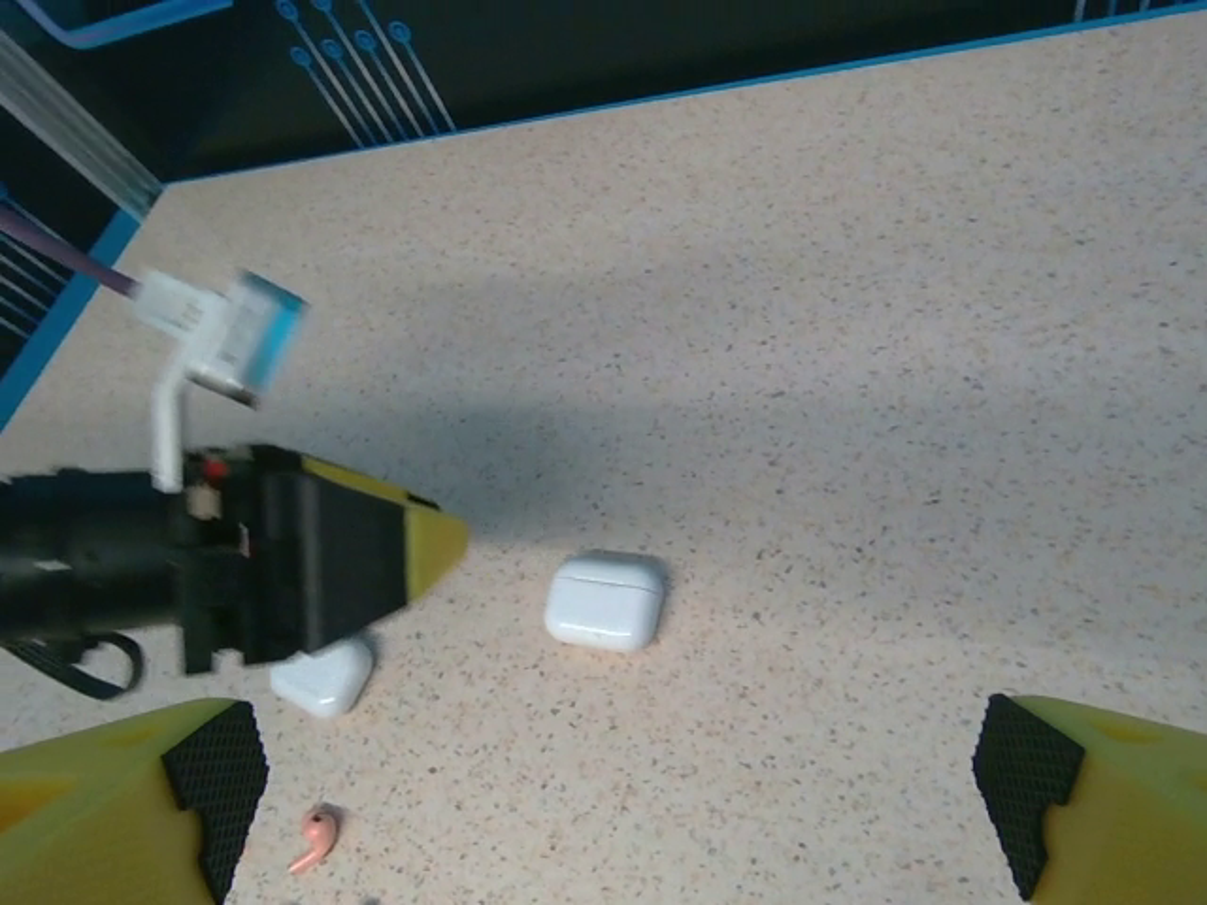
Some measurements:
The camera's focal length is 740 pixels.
Operator: Hey, how wide's the pale white charging case near [606, 594]? Roughly is fine. Use a full sentence.
Robot: The width across the pale white charging case near [606, 594] works out to 2 inches.
